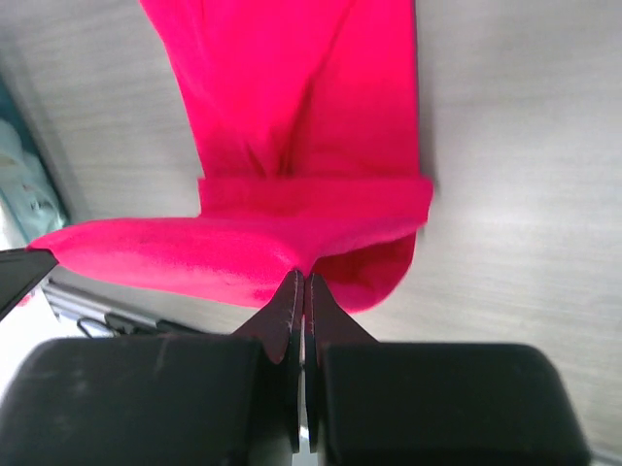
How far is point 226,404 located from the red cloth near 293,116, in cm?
28.0 centimeters.
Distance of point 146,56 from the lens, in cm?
35.5 centimeters.
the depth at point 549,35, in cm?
20.9 centimeters.
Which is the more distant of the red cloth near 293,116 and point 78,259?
The red cloth near 293,116.
